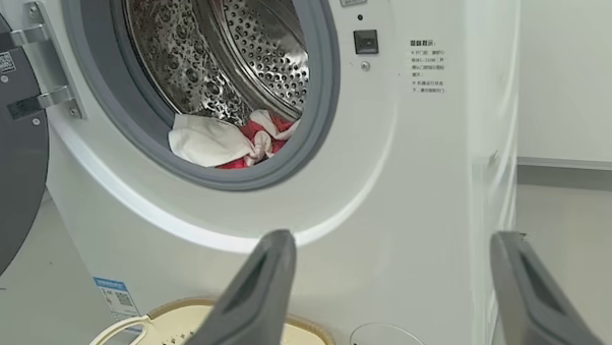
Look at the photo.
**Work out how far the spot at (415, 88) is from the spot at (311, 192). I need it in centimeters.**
17.4 cm

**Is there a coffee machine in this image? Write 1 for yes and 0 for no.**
0

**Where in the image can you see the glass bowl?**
I can't answer that: there isn't a glass bowl in the photo.

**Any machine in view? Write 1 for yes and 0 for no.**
1

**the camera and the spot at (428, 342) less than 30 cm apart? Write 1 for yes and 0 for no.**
0

